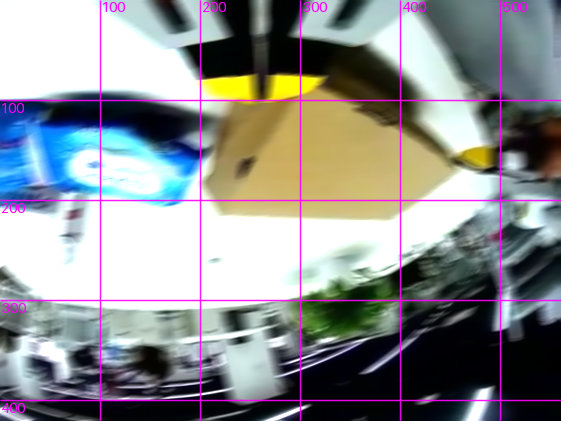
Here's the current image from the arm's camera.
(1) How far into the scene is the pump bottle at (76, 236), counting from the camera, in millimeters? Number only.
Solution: 187
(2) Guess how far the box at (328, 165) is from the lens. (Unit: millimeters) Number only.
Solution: 170
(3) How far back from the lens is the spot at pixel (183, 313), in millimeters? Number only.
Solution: 2903
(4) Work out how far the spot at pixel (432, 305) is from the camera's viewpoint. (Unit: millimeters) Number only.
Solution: 4699
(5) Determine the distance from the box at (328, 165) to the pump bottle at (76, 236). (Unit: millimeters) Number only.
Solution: 277
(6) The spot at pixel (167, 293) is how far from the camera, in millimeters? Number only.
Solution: 668
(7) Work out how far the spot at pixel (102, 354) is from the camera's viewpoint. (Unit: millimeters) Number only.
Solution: 1771
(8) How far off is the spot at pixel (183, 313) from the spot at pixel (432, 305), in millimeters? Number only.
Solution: 5714
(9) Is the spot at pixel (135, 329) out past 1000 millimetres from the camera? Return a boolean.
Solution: true
